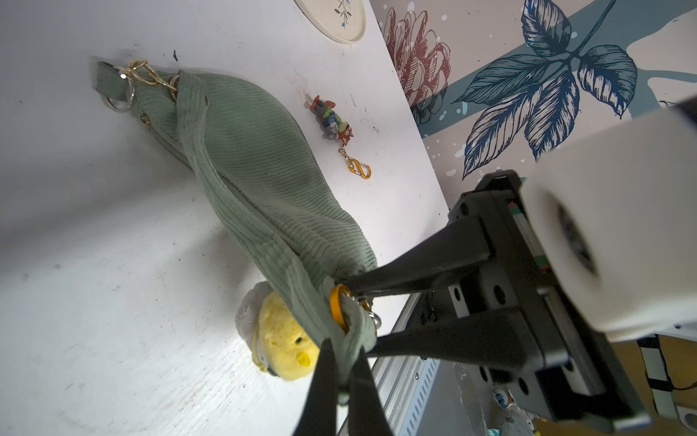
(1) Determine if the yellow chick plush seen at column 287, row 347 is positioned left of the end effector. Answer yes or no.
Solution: yes
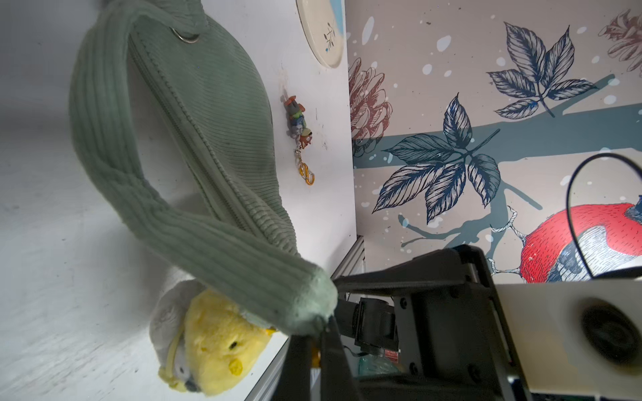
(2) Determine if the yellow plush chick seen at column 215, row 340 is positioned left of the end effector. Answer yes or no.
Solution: yes
